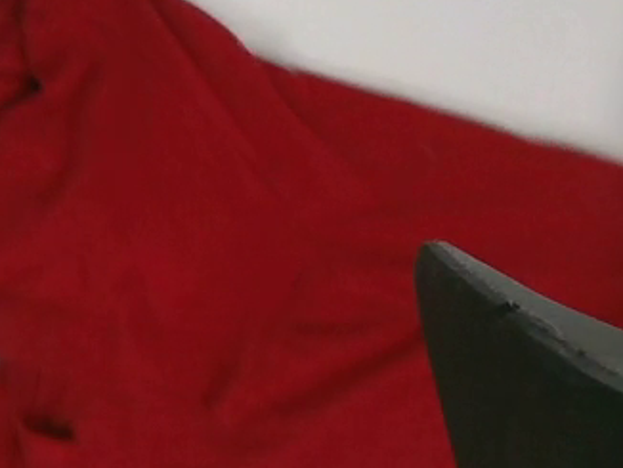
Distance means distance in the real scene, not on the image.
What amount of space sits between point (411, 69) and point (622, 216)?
0.180m

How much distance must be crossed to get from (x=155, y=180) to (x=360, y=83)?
127mm

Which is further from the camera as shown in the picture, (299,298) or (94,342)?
(299,298)

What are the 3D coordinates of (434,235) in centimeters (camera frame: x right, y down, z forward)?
(7.0, 0.0, 44.7)

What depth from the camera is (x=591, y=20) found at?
1.545 feet

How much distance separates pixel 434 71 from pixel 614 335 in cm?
34.2

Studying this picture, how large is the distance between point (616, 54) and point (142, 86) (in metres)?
0.302

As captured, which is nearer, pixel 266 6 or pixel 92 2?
pixel 92 2

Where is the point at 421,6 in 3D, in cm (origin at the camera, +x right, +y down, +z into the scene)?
(6.0, -12.7, 42.0)

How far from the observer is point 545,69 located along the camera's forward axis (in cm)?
46.3

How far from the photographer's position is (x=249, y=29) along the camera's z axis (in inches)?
14.94

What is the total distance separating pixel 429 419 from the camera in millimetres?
467

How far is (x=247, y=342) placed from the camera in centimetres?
40.4

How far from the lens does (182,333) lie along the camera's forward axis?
1.264 ft

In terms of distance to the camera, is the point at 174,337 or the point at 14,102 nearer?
the point at 14,102

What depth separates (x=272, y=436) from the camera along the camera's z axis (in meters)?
0.425

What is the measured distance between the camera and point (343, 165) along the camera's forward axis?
16.25 inches

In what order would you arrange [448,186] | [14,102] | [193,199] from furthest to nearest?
[448,186]
[193,199]
[14,102]

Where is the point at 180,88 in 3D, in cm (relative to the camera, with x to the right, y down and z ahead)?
(-6.5, -7.2, 36.1)

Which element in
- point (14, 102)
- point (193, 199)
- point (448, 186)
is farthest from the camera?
point (448, 186)

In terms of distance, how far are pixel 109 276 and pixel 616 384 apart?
0.302 m

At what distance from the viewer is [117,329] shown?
1.198ft

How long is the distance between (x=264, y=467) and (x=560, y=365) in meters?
0.353
